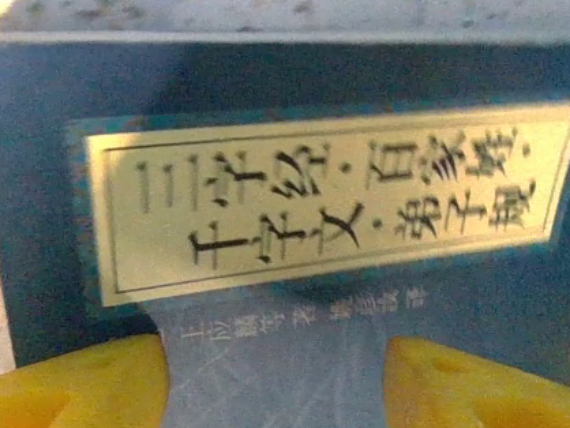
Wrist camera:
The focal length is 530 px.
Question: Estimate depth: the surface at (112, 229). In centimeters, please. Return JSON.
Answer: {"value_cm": 8.6}

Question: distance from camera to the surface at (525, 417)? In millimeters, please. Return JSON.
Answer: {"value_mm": 74}

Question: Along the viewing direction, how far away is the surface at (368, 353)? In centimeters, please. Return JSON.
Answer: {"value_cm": 11.4}

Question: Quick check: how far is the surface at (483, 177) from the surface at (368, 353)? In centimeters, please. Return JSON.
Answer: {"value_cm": 4.3}

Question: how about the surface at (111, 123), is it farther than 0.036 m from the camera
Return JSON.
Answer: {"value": true}

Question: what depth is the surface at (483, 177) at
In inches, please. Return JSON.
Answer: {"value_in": 4.2}

